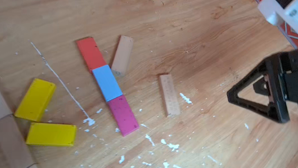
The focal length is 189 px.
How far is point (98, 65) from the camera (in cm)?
33.5
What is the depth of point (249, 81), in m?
0.24
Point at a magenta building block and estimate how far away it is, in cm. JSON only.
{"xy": [122, 116], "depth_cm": 31.3}
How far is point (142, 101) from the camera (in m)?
0.35
